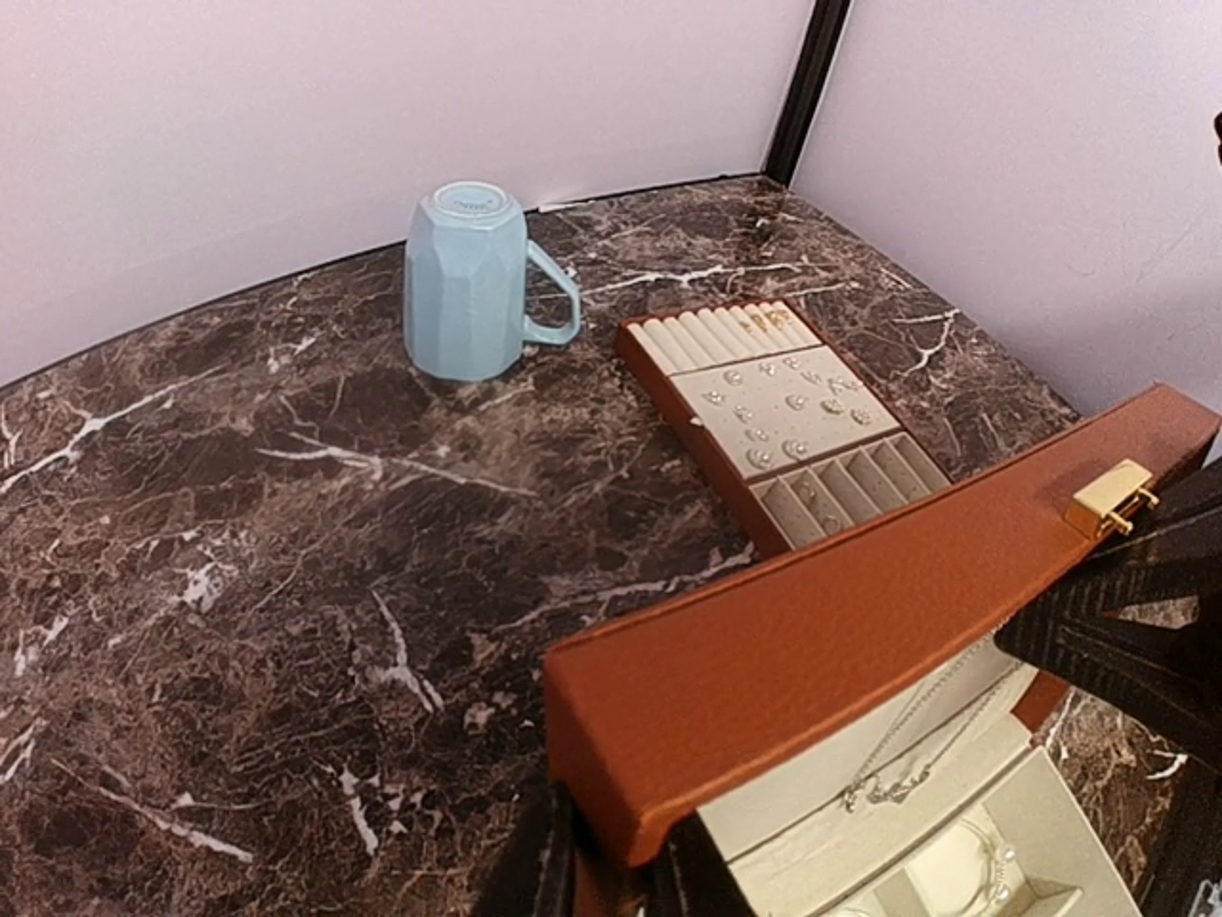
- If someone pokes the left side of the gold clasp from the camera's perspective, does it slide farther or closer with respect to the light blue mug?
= farther
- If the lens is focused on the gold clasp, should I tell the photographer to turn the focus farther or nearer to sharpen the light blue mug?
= farther
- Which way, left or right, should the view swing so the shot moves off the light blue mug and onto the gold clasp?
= right
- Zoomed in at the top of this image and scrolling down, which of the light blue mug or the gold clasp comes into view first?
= the light blue mug
